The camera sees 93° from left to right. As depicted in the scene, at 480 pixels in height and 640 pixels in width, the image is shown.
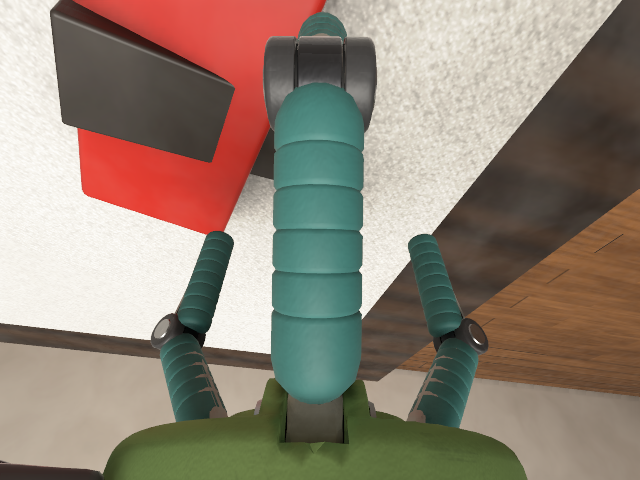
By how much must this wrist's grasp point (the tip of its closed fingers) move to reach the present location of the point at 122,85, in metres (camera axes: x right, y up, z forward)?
(-0.086, 0.047, 0.001)

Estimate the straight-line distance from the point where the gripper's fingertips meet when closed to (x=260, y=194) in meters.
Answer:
0.12

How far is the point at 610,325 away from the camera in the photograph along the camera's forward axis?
202.5 centimetres

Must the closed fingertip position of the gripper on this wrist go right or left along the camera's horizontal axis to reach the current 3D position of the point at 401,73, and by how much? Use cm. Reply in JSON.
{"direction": "right", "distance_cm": 4.4}

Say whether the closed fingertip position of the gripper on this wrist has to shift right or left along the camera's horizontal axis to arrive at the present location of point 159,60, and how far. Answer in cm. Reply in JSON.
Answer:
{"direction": "left", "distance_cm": 6.7}

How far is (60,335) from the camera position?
1.510 feet

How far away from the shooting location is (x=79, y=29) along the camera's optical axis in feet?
0.38

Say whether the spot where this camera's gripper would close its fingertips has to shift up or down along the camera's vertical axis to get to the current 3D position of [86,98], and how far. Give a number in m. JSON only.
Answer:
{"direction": "up", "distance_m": 0.042}

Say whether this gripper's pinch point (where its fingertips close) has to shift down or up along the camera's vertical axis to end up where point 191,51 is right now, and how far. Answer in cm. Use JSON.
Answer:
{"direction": "up", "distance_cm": 6.1}

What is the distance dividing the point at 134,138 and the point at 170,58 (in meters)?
0.05

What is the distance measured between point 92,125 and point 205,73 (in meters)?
0.06

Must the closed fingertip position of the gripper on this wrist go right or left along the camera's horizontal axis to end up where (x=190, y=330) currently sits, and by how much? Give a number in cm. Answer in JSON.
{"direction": "left", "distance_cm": 5.2}

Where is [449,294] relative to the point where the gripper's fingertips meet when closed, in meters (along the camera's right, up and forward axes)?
(0.053, -0.042, -0.006)

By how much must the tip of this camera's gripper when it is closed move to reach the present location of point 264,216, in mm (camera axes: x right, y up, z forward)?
(-46, 0, 122)

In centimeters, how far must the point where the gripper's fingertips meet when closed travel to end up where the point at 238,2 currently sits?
7.9

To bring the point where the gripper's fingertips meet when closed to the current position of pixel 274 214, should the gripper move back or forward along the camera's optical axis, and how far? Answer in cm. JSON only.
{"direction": "back", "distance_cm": 8.7}

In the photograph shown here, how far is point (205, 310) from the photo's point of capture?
123 mm

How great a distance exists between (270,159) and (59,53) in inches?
3.81

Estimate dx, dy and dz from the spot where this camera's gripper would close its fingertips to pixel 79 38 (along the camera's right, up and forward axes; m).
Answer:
(-0.092, 0.057, -0.015)

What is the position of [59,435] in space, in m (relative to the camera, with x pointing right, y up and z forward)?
(-1.596, -1.198, 1.873)
